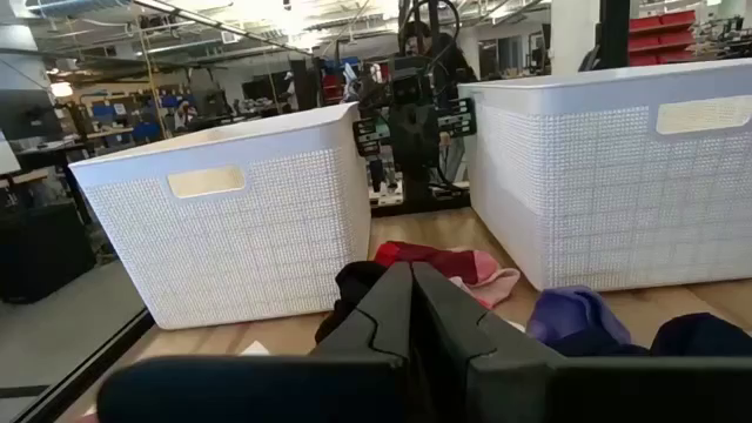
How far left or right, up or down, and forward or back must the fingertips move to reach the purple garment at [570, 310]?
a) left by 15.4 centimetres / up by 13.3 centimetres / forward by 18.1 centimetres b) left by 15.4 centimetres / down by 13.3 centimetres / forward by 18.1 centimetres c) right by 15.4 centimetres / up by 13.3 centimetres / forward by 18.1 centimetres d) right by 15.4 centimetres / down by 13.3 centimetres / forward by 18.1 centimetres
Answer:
d
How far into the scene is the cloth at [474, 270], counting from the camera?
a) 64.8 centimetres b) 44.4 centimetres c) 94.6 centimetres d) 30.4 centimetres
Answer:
b
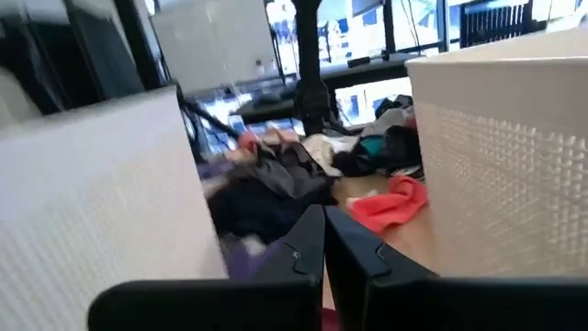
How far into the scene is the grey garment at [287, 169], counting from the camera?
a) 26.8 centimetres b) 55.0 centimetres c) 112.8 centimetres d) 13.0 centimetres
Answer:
b
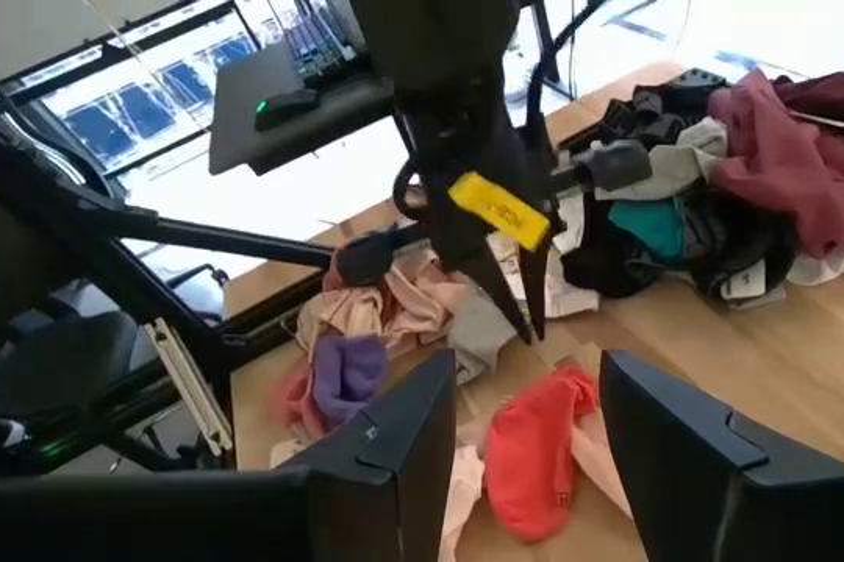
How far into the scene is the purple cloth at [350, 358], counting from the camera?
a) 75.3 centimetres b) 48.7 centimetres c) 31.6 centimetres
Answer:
b
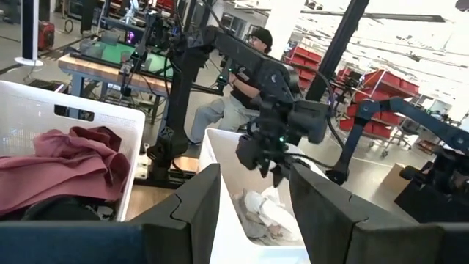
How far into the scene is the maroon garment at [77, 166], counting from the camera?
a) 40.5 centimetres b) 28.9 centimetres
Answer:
a
